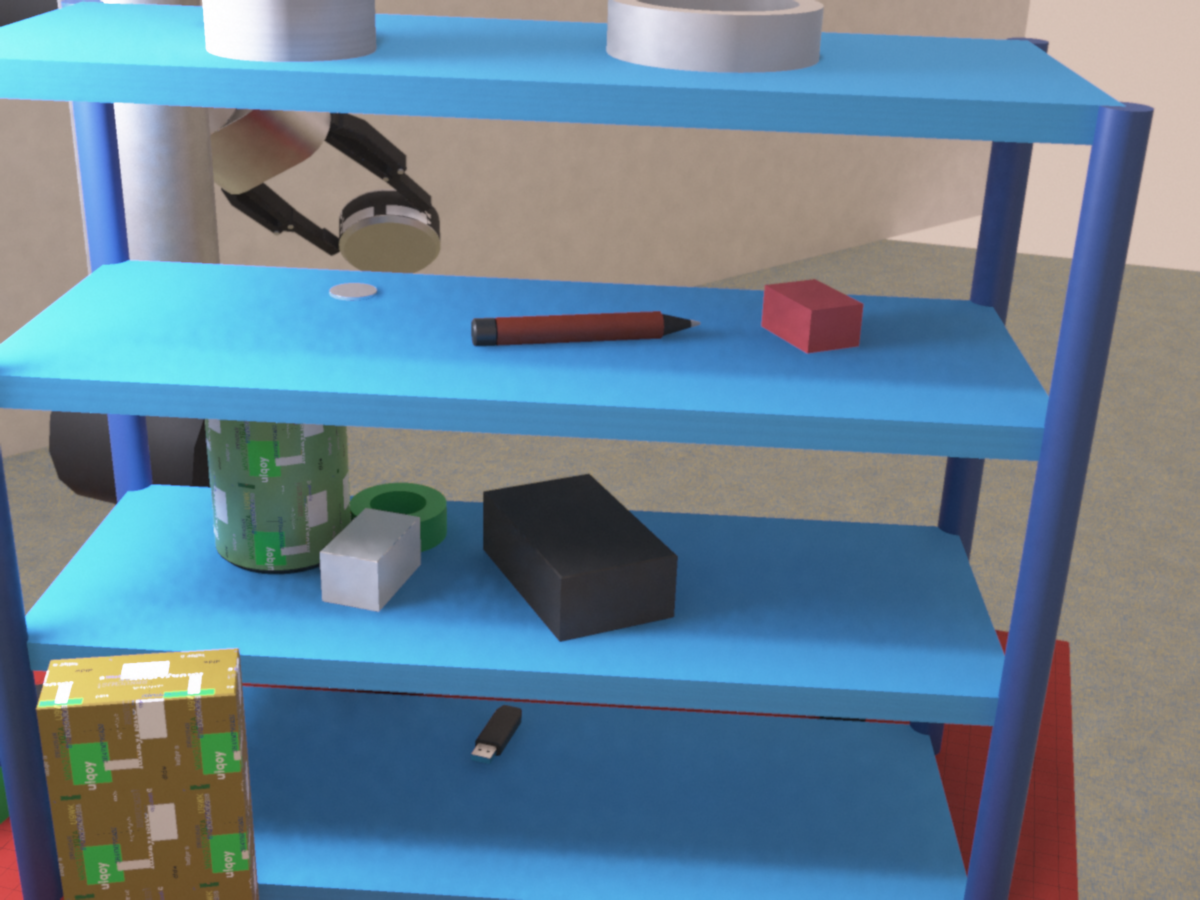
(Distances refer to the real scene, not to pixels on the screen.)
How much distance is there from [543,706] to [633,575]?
22.3 centimetres

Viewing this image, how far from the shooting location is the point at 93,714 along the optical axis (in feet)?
2.074

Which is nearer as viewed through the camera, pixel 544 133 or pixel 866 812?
pixel 866 812

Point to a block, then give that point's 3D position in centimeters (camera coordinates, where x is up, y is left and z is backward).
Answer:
(370, 559), at (-5.6, 11.7, -73.8)

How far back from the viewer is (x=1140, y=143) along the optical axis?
0.577 metres

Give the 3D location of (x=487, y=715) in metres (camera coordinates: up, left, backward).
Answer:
(-0.166, 0.071, -0.911)

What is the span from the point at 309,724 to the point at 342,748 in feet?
0.111

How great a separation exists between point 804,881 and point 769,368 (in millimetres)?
285

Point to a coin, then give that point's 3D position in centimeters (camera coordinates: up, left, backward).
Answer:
(353, 291), at (8.5, 13.2, -77.5)

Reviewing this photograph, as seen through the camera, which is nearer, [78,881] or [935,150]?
[78,881]

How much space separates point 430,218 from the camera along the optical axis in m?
1.216

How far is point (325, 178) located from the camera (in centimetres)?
368.6

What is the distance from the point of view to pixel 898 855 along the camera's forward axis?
80.1cm

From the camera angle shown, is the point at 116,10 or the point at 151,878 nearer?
the point at 151,878

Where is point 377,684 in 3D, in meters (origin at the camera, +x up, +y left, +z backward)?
(-0.115, 0.109, -0.710)

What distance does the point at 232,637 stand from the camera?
0.721 m

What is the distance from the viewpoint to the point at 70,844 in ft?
2.155

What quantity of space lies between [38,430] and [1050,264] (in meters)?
3.422

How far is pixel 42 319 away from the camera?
724mm
